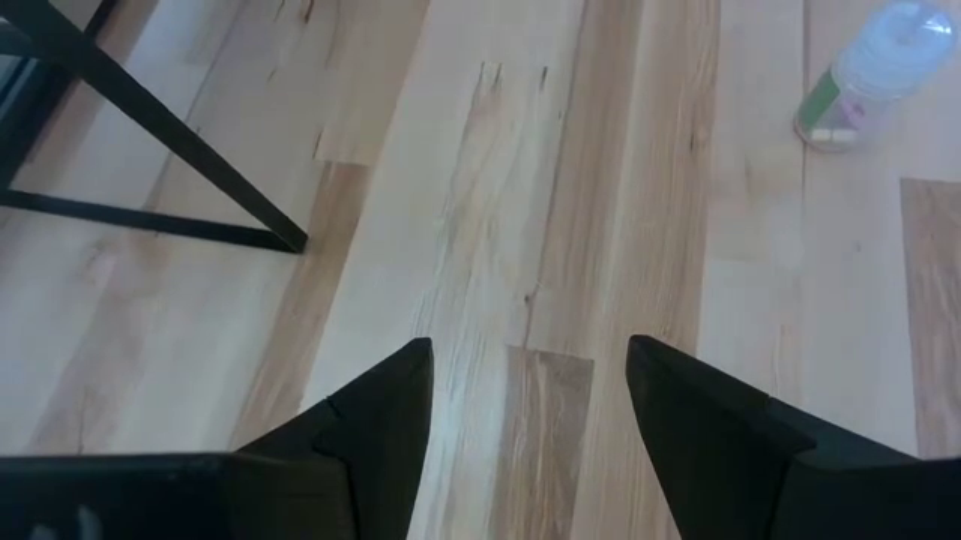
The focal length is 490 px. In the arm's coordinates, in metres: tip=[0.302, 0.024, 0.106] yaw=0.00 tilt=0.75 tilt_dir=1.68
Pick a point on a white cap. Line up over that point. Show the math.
White cap: pixel (903, 47)
Going straight down, the gripper lands at: (534, 418)
Error right in the image ≈ 0.152 m
Error up in the image ≈ 0.134 m
Image right, in the arm's axes = (cos(yaw), sin(yaw)) = (cos(0.00), sin(0.00)) = (1.000, 0.000)
Image up, in the arm's axes = (-sin(yaw), cos(yaw)) = (0.000, 1.000)
Move = error right × image right + error up × image up = 0.152 × (1.000, 0.000) + 0.134 × (0.000, 1.000) = (0.152, 0.134) m
Goal = tip + move = (0.302, 0.024) + (0.152, 0.134) = (0.454, 0.158) m
Distance to move = √(0.152² + 0.134²) = 0.203 m
Lined up before moving (within 0.02 m)? 0.203 ≥ 0.02, so no
